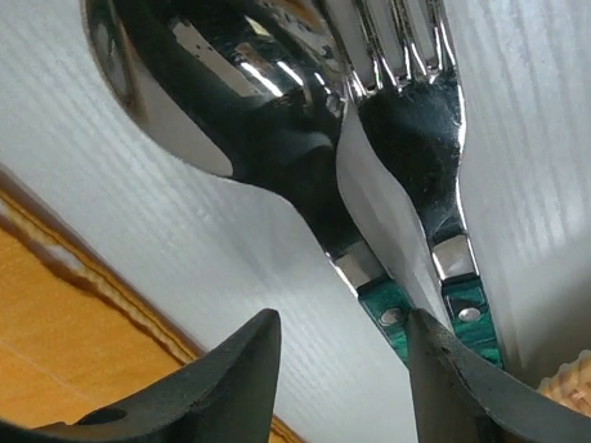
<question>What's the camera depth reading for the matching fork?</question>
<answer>I'd estimate 10.6 centimetres.</answer>
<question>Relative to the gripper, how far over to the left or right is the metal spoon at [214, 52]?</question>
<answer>2.2 centimetres to the left, roughly.</answer>
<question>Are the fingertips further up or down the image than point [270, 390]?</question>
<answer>In the image, the fingertips appear further up.</answer>
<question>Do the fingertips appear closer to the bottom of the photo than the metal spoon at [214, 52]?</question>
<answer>Yes.</answer>
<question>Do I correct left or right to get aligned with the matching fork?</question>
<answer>I'd say right.</answer>
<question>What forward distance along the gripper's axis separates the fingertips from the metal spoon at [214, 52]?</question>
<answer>0.8 centimetres forward.</answer>
